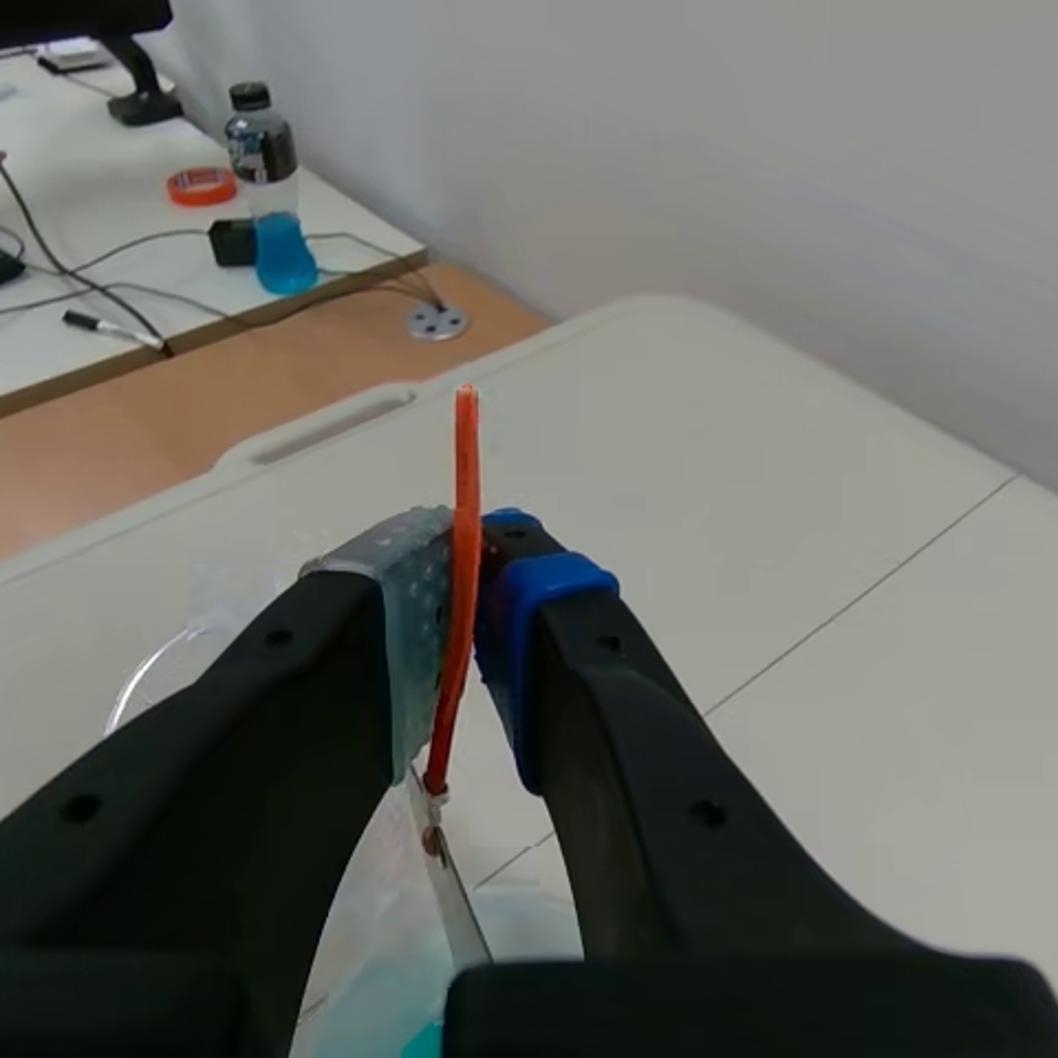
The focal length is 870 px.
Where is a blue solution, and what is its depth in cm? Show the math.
Position in the image: (287, 270)
Edges: (273, 215), (292, 292)
Size in pixels = sqrt((292 - 273)^2 + (292 - 215)^2) = 79 px
True size: about 8.6 cm
Depth = focal length * true size / size in pixels = 870 * 8.6 / 79 = 94.7 cm
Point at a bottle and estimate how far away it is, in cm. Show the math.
Position in the image: (258, 133)
Edges: (246, 82), (294, 292)
Size in pixels = sqrt((294 - 246)^2 + (292 - 82)^2) = 215 px
True size: about 22.3 cm
Depth = focal length * true size / size in pixels = 870 * 22.3 / 215 = 90.2 cm
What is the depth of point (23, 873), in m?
0.057
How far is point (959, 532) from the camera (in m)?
0.442
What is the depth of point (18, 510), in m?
0.754
